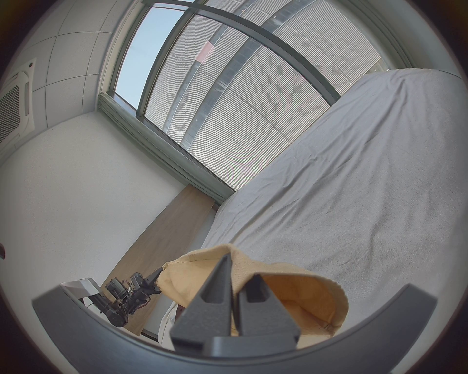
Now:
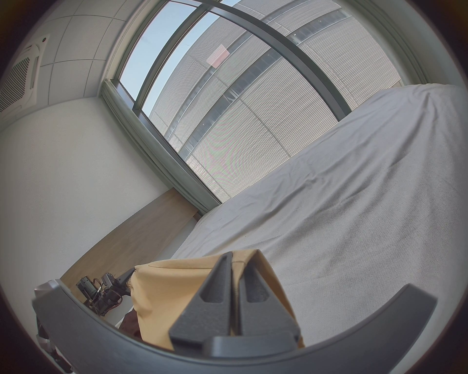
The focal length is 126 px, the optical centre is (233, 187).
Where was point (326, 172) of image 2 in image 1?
[323, 152]
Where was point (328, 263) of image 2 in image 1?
[332, 204]
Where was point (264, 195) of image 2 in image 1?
[277, 176]
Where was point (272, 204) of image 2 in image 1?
[286, 181]
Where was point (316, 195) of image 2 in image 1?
[318, 169]
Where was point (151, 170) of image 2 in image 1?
[166, 171]
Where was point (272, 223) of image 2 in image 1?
[290, 192]
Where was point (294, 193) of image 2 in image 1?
[302, 170]
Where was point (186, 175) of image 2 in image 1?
[201, 171]
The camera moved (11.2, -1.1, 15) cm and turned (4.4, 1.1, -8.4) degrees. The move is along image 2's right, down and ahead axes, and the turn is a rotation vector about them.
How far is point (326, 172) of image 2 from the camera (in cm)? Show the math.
Same point in image 1: (323, 152)
Lens distortion: too large to triangulate
Estimated depth: about 36.0 cm
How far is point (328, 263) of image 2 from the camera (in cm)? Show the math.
Same point in image 1: (332, 204)
Lens distortion: too large to triangulate
Estimated depth: about 15.8 cm
